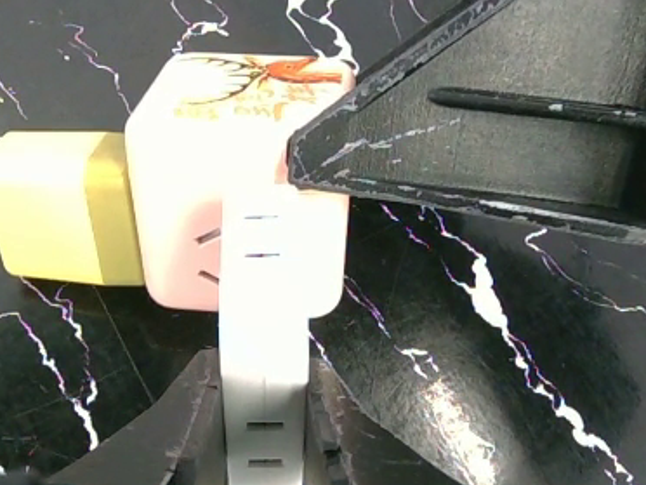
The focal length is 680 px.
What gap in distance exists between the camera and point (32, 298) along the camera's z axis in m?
0.212

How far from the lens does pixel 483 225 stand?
268 mm

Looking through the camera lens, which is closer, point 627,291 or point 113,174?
point 113,174

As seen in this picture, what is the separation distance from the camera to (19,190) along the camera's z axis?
0.569 feet

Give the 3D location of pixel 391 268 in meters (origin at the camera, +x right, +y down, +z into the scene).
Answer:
(0.025, 0.010, 0.251)

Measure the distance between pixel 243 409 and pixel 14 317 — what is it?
117mm

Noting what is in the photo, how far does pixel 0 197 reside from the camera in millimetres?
176

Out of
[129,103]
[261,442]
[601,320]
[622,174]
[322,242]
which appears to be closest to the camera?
[261,442]

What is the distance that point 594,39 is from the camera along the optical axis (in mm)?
147

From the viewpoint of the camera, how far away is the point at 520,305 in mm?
260

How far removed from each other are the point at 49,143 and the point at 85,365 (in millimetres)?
72

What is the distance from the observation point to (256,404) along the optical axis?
12.7 centimetres

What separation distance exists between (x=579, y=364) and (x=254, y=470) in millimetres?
166

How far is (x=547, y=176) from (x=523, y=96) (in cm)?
1.9

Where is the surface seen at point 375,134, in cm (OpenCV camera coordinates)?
(1.2, -2.4, 15.4)

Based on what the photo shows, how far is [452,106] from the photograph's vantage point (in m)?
0.152

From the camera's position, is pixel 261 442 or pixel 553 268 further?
pixel 553 268
